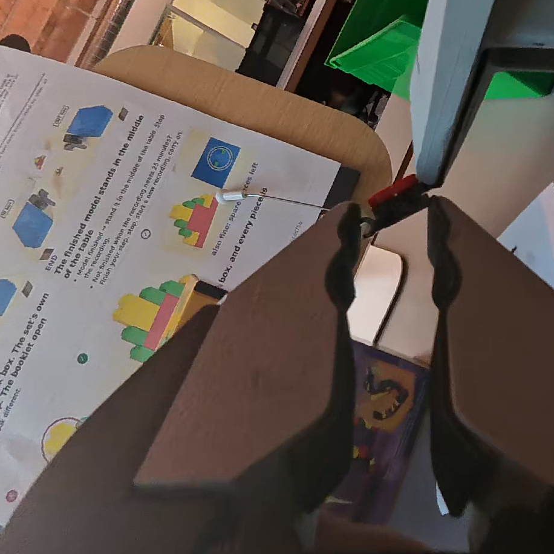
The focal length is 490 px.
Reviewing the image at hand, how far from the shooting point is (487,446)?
6.4 centimetres

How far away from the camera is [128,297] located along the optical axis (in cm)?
35.1

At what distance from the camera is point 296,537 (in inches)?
2.38

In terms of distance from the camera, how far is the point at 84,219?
14.48 inches

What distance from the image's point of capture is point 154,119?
0.366 m

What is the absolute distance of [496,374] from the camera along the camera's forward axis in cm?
7.4

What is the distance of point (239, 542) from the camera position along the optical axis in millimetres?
65

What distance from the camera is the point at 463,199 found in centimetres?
31.7
